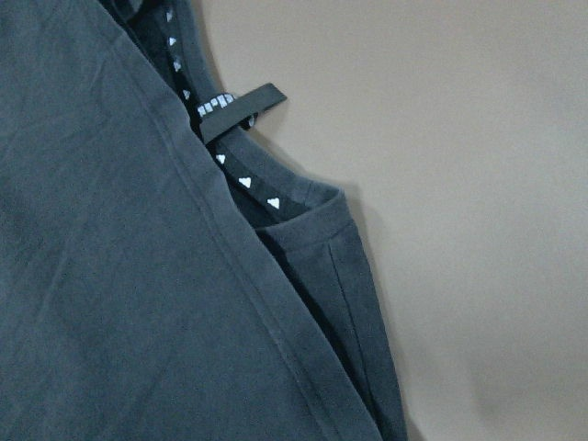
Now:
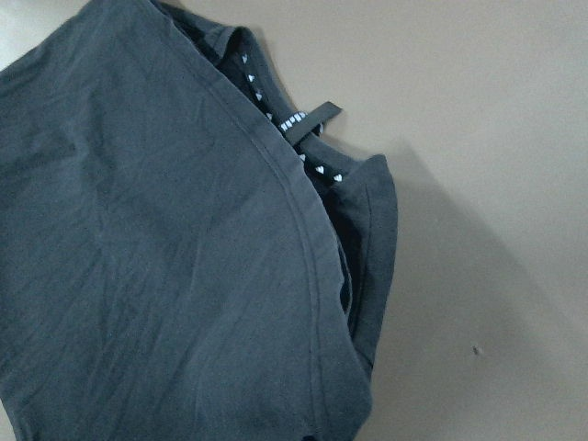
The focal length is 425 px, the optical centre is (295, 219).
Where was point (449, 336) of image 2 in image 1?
out of view
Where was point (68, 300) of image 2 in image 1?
out of view
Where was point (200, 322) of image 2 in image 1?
out of view
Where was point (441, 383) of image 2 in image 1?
out of view
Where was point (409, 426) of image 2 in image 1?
out of view
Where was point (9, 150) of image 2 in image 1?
out of view
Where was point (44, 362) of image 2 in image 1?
out of view
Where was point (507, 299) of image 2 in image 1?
out of view
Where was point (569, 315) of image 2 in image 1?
out of view
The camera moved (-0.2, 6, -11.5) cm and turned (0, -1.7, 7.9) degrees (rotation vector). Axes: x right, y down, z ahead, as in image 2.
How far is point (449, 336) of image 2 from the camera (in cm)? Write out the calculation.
Same point in image 1: out of view, so can't triangulate
Depth ≈ 26.7 cm
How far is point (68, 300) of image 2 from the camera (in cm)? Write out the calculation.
Same point in image 1: out of view, so can't triangulate
Depth ≈ 36.8 cm
